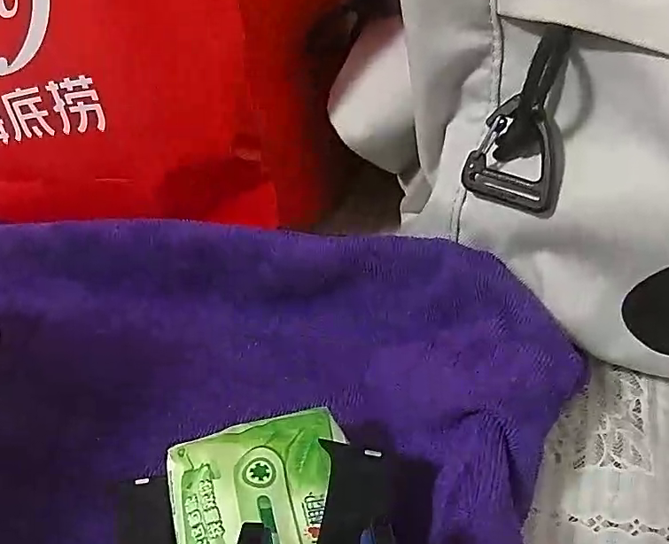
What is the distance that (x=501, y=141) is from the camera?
174 millimetres

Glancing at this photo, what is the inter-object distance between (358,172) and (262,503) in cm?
18.7

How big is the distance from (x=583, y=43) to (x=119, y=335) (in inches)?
8.19

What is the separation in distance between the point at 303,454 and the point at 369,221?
0.14 meters

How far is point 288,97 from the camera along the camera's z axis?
8.36 inches

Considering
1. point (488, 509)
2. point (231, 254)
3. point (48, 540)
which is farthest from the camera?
point (231, 254)

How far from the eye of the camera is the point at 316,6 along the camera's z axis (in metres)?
0.22

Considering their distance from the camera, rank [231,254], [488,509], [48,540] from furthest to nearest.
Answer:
[231,254] → [48,540] → [488,509]

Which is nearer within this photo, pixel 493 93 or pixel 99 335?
pixel 493 93

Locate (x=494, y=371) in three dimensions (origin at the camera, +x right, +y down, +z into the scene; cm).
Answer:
(4.9, 2.9, 15.8)

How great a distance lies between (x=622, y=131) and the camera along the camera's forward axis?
0.490ft

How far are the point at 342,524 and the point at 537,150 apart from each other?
130mm

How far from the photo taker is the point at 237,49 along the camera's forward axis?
180 millimetres

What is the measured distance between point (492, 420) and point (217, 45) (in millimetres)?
152

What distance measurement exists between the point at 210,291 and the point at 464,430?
0.12 metres

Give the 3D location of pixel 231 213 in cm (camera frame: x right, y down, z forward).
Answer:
(-4.3, -2.5, 22.7)

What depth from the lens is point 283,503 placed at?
13.9 centimetres

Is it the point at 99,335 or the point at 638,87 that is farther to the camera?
the point at 99,335

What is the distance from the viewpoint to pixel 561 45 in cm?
15.0

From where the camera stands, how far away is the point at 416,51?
0.600 ft

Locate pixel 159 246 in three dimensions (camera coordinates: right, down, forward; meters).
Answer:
(-0.072, -0.012, 0.220)

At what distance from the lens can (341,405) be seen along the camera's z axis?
0.589 feet
